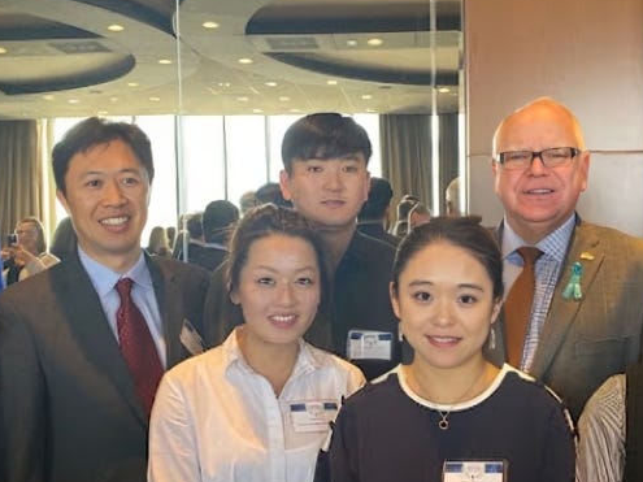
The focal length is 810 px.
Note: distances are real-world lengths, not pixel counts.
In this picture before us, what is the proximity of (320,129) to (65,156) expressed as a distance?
0.74 metres

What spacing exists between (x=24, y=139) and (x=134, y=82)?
60cm

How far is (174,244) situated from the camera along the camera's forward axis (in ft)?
12.5

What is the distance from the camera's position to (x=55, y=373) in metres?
2.11

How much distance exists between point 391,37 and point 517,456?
9.59 ft

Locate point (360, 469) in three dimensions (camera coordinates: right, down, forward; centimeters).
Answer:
(8, 47, 165)

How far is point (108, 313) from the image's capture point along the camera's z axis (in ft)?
7.39

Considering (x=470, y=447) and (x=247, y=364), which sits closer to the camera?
(x=470, y=447)

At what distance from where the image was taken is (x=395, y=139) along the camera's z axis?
3615mm

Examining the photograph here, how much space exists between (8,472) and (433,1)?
7.94 ft

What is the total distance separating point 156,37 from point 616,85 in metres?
2.65

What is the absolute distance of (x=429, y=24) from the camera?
3.63m

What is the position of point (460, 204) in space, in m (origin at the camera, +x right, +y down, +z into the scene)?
(0.58, -0.15, 3.33)

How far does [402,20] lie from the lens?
13.7 feet

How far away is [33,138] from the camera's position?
3.87m

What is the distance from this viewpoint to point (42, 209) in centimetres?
399

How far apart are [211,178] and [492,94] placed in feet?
4.66

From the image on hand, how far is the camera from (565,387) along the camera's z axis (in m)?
1.94

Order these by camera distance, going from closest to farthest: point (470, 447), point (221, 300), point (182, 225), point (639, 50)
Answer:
point (470, 447)
point (221, 300)
point (639, 50)
point (182, 225)

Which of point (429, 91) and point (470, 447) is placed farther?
point (429, 91)

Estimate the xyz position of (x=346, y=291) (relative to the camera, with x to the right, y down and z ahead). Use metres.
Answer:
(0.08, 0.15, 2.44)

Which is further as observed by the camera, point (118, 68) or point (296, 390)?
point (118, 68)

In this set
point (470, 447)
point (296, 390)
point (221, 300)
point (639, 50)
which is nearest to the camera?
point (470, 447)
